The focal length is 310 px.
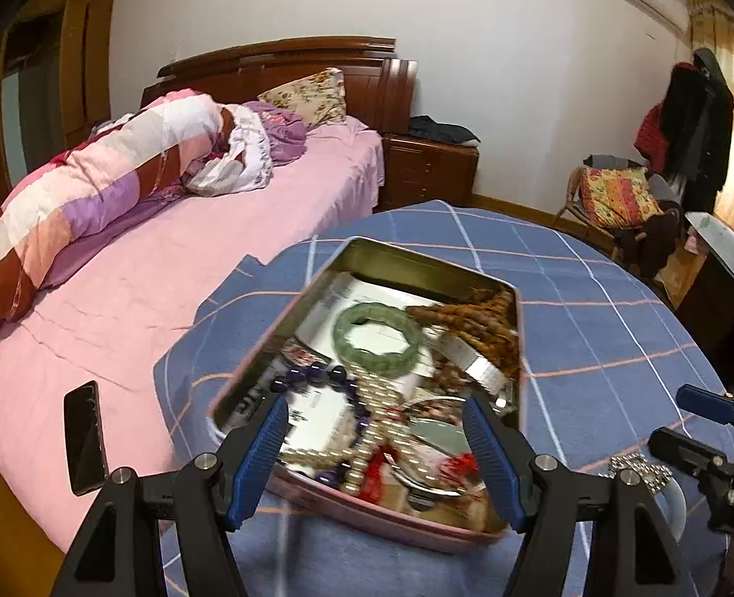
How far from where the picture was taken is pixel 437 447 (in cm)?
16.9

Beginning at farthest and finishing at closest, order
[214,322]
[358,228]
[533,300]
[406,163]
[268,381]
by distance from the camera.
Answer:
[406,163] > [358,228] > [533,300] > [214,322] > [268,381]

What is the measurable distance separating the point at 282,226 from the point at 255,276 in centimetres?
41.9

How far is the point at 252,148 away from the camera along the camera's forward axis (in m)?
0.881

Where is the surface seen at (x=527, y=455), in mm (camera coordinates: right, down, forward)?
(45, 43, 71)

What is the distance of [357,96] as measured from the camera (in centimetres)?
151.8

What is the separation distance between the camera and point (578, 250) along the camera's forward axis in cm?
39.4

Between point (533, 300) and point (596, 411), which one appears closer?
point (596, 411)

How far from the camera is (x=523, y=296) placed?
30.1cm

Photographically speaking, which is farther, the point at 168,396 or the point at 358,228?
the point at 358,228

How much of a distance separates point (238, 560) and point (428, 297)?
0.242 metres

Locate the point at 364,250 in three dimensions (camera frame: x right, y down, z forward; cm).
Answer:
(-0.2, -4.1, 26.8)

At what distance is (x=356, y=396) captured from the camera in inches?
7.25

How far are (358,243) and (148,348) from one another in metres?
0.352

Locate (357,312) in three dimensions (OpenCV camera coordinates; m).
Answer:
(-0.007, 0.011, 0.239)

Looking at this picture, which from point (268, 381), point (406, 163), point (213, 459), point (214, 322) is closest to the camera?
point (213, 459)

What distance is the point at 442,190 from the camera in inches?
65.18

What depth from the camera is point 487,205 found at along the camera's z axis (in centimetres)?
202.4

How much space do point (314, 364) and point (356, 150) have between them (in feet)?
4.244

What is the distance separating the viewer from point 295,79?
1.485 metres

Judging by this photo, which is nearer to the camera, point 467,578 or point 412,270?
point 467,578

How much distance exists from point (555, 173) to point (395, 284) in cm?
216.1

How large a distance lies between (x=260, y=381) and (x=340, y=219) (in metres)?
0.805
